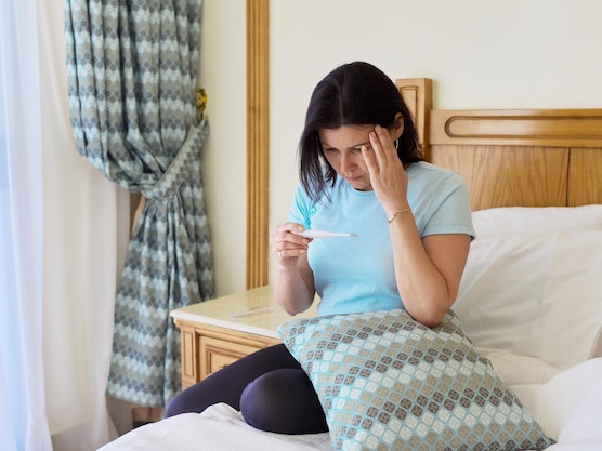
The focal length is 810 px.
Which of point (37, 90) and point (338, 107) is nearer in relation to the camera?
point (338, 107)

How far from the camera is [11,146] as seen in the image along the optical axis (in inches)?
94.9

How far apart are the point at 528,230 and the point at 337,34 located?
2.96 feet

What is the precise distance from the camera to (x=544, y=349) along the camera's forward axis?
1885mm

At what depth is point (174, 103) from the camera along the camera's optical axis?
2761 millimetres

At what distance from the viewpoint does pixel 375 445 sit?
4.42 feet

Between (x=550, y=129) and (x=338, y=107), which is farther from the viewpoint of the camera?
(x=550, y=129)

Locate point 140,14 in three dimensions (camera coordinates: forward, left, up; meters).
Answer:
(2.62, 0.52, 0.68)

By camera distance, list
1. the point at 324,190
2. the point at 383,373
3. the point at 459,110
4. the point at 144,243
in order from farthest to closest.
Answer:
1. the point at 144,243
2. the point at 459,110
3. the point at 324,190
4. the point at 383,373

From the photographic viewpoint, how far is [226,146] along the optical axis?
9.34ft

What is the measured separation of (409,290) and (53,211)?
4.56ft

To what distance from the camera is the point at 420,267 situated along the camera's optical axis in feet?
5.29

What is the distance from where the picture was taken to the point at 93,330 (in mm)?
2722

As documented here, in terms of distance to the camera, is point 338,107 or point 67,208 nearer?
point 338,107

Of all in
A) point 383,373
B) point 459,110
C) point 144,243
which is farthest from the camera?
point 144,243

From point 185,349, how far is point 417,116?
0.98m

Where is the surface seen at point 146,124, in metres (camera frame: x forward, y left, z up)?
(2.71, 0.51, 0.33)

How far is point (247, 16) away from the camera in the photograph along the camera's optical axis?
8.92 ft

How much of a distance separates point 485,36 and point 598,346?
90 centimetres

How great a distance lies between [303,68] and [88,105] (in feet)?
2.26

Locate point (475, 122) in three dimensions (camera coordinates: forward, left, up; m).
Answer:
(2.28, -0.49, 0.29)

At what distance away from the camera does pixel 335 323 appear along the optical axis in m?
1.56

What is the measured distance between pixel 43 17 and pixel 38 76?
0.18m
